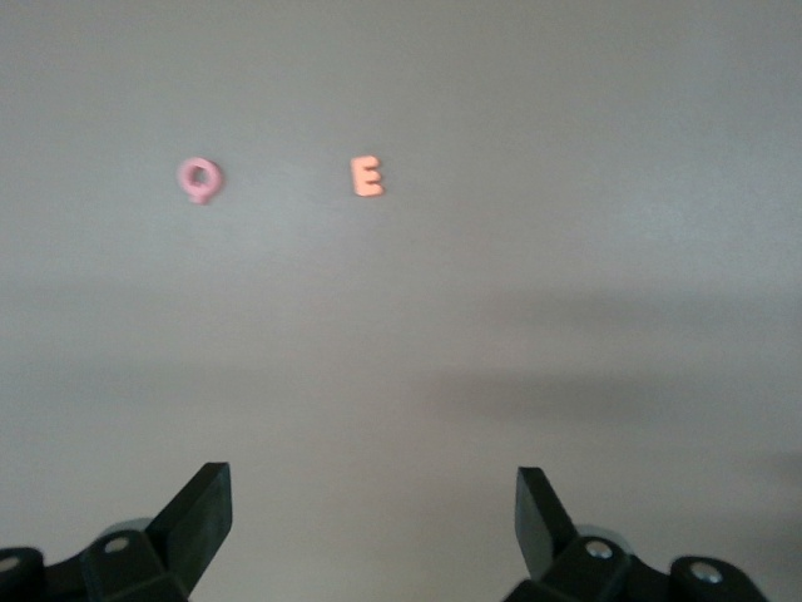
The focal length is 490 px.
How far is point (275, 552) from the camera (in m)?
0.449
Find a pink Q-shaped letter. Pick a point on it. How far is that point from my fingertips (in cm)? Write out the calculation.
Where the fingertips would meet: pixel (374, 490), depth ≈ 16.4 cm
Pink Q-shaped letter: pixel (198, 174), depth ≈ 41.1 cm
Forward = object depth - fingertip depth = 41.1 - 16.4 = 24.7 cm
Right of the fingertips ≈ -16.5 cm
Down from the fingertips ≈ -17.4 cm
Straight-line distance = sqrt(forward^2 + right^2 + down^2) = sqrt(24.7^2 + (-16.5)^2 + (-17.4)^2) = 34.4 cm
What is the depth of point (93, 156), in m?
0.413
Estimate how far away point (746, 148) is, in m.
0.387
